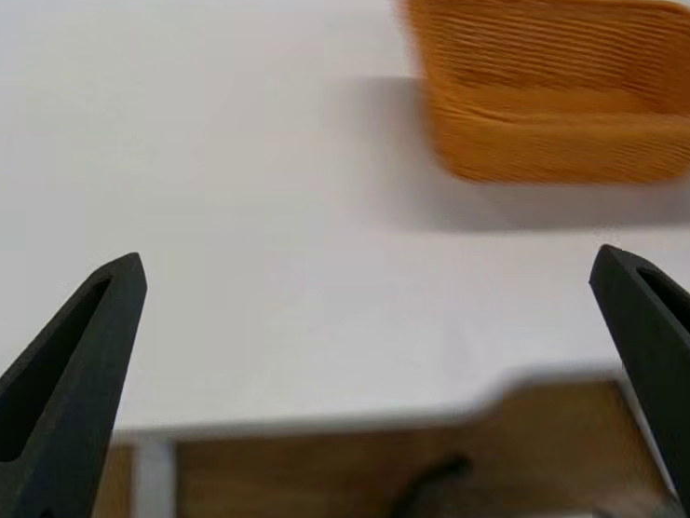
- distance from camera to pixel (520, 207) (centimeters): 49.2
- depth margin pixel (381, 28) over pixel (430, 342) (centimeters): 24.3
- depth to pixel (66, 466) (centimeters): 7.9
